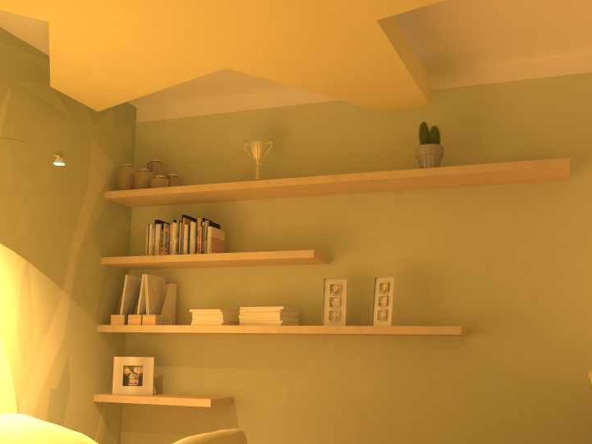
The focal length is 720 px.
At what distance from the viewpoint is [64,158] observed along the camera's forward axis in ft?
13.1

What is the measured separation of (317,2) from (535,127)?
5.34ft

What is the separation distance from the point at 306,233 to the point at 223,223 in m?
0.54

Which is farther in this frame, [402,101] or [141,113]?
[141,113]

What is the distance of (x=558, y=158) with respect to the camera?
3496 mm

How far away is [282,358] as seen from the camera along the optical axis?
13.5 ft

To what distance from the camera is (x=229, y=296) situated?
4.28 metres

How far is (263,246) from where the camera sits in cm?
427

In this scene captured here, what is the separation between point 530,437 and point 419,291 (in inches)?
36.0

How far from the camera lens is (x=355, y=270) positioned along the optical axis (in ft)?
13.3

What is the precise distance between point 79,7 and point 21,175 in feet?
3.79

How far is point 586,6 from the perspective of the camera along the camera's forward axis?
10.9ft

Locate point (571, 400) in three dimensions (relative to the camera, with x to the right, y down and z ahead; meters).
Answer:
(1.36, 0.88, 3.56)

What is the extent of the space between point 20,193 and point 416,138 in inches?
84.0

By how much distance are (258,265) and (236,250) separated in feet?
0.61

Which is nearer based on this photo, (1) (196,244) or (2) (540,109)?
(2) (540,109)

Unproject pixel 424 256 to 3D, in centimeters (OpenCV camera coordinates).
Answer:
(69, 19, 393)

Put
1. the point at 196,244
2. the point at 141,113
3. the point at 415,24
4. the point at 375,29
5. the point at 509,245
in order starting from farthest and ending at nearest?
the point at 141,113 > the point at 196,244 > the point at 509,245 > the point at 415,24 > the point at 375,29

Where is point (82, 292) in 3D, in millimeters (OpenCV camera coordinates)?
(-1216, 401, 4081)

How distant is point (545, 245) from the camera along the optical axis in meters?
3.74

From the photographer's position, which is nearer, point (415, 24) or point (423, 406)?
point (415, 24)

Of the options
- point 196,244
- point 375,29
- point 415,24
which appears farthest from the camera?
point 196,244

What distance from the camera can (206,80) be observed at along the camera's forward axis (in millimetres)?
4252
